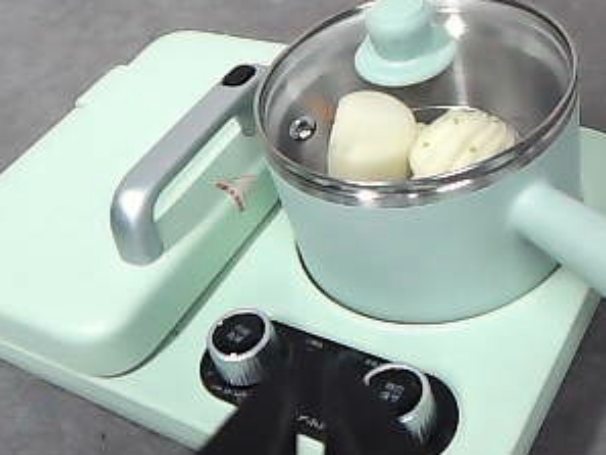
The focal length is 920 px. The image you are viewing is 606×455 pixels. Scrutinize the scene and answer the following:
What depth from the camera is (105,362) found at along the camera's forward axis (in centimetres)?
46.4

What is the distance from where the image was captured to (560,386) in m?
0.471

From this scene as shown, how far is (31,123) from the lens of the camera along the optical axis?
773mm

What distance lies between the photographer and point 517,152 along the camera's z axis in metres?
0.390

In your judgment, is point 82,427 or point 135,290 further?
point 82,427

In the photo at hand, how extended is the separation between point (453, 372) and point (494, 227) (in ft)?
0.231

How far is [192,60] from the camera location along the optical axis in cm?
61.2

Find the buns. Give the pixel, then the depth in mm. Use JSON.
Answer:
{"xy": [411, 135], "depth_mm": 446}

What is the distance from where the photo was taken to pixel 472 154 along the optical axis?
421mm

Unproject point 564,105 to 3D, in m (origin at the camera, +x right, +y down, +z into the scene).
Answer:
(0.115, -0.054, 0.402)

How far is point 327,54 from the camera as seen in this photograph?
0.477m

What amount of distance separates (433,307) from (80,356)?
17.7 cm

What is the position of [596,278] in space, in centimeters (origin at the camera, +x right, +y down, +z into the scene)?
(12.0, 2.1, 37.7)

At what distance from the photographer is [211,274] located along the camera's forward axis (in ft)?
1.623

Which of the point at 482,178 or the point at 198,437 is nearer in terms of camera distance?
the point at 482,178

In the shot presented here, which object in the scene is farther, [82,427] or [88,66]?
[88,66]

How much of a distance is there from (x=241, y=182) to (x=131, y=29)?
0.400 meters

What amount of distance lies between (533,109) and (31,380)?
336mm
